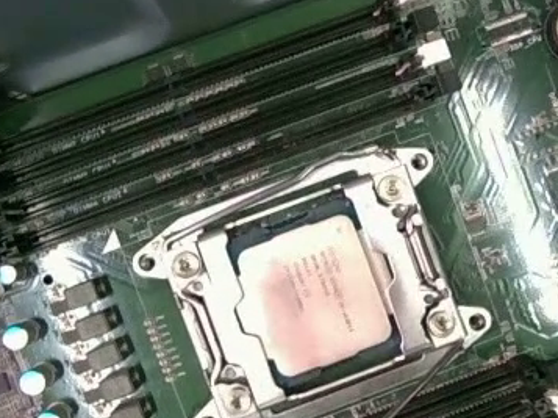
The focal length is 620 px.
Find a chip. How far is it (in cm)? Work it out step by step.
Location: (314, 310)
Endpoints: (283, 232), (333, 364)
Apparent span = sqrt((333 - 283)^2 + (364 - 232)^2) = 141 px
Actual span: about 4.4 cm
Distance = focal length * actual span / apparent span = 620 * 4.4 / 141 = 19.3 cm
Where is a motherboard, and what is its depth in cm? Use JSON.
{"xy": [121, 298], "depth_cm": 20.0}
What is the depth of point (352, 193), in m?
0.20
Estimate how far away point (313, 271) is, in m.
0.20
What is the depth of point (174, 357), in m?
0.20
